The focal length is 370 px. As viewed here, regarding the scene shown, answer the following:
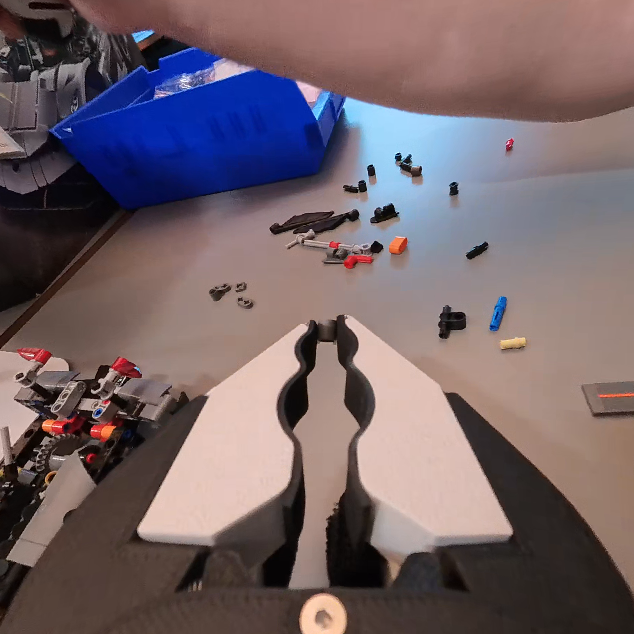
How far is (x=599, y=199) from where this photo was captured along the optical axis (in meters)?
0.266

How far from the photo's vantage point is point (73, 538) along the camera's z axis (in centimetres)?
6.0

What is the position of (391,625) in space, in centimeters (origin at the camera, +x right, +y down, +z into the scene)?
(1.0, 4.0, 4.4)

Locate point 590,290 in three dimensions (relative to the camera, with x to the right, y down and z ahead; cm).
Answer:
(15.7, -1.3, 21.3)

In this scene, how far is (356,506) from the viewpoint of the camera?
0.068 m

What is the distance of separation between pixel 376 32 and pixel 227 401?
0.225 metres

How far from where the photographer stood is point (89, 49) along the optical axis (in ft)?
1.656

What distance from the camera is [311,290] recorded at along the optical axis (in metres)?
0.287

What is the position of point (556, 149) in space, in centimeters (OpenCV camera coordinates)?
(19.9, -13.4, 32.3)

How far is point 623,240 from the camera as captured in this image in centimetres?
23.3

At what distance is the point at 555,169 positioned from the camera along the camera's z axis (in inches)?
12.01

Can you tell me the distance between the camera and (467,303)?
0.233 meters

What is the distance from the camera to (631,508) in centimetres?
13.4

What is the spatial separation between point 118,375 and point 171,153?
0.308 meters
